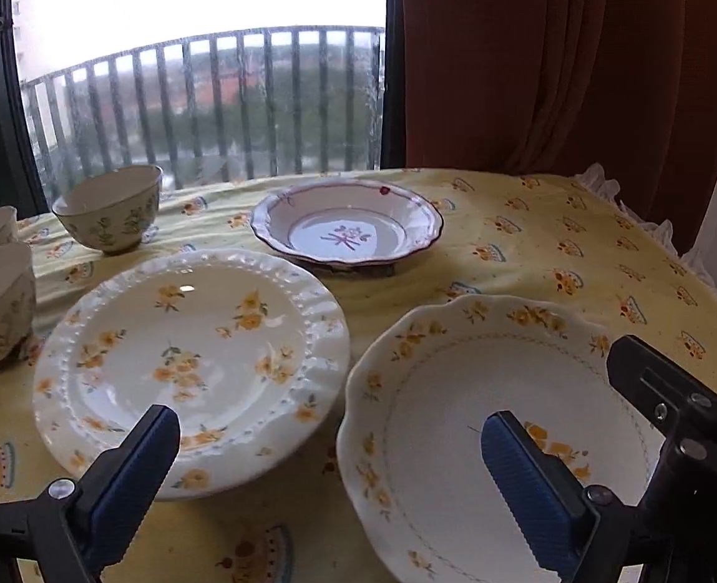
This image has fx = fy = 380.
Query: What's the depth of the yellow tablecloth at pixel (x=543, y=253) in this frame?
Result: approximately 37.0 centimeters
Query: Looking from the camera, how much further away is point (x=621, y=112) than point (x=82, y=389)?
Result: approximately 28.2 centimeters
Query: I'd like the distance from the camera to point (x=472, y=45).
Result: approximately 42.5 centimeters
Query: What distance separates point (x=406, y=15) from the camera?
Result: approximately 42.9 centimeters
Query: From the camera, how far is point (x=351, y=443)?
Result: approximately 16.6 centimeters
